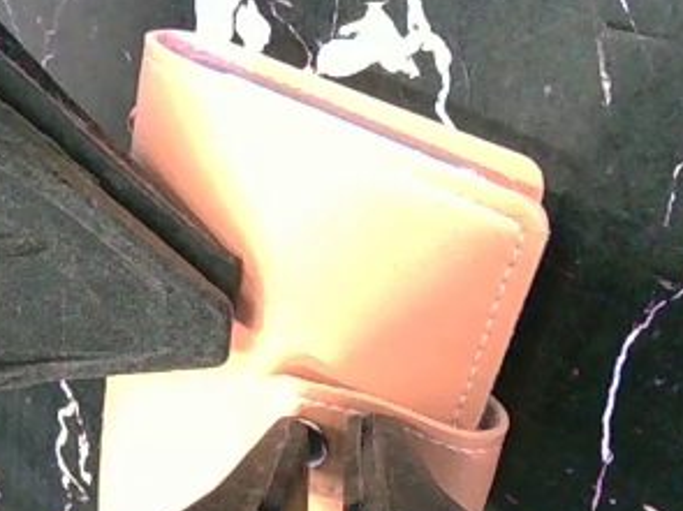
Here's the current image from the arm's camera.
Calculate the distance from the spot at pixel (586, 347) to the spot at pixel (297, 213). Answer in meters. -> 0.051m
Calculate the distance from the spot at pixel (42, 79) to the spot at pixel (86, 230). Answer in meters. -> 0.026m
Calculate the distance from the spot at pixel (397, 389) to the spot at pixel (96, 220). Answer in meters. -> 0.053m
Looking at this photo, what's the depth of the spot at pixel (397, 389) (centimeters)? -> 14.6cm
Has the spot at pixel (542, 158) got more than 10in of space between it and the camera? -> no
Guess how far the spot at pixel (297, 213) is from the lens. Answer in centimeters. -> 14.5cm
